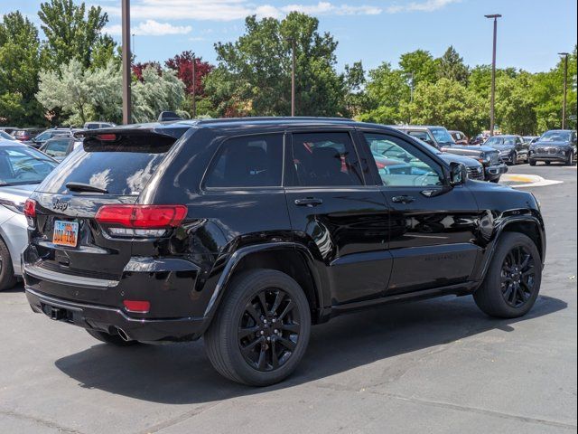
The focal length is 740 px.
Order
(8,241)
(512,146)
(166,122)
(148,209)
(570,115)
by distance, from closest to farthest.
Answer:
(148,209), (166,122), (8,241), (512,146), (570,115)

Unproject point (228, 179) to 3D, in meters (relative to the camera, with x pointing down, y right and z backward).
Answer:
(-0.25, -0.41, -4.99)

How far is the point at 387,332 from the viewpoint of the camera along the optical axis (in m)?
6.38

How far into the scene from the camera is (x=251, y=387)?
16.5ft

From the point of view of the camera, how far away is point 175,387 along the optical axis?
16.6 ft

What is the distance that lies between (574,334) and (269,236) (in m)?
2.70

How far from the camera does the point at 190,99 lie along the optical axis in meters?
74.6

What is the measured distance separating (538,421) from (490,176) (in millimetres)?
19758

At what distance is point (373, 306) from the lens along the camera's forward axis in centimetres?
568

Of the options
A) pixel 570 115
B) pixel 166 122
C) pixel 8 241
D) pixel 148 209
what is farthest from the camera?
pixel 570 115

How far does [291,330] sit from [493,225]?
231 centimetres

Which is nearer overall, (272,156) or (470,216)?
(272,156)

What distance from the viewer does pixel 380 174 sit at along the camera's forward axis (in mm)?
5859

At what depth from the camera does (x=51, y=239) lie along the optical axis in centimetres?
515

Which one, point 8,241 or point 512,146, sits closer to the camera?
point 8,241

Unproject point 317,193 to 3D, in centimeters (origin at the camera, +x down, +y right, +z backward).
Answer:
(-17, 21, -535)

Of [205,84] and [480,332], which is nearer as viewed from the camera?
[480,332]

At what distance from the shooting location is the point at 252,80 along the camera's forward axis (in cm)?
7031

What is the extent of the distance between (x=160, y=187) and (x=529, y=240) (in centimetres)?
372

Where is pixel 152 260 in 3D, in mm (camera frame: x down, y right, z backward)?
(272, -848, -4562)

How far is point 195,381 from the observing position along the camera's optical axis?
5.20 meters

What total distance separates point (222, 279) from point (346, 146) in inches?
64.3

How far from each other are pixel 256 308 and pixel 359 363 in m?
1.01
